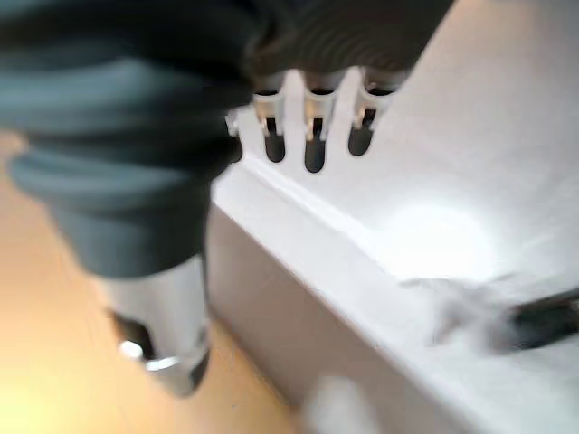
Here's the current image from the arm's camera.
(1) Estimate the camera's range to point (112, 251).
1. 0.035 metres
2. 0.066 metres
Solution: 2
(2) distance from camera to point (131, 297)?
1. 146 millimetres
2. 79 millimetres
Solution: 2
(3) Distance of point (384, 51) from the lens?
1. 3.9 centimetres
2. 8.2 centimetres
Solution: 2
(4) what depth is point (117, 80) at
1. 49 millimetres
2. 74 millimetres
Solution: 1
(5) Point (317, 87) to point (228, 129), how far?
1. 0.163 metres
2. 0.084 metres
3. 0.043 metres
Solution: 2
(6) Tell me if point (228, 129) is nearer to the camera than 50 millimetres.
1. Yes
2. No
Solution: 2
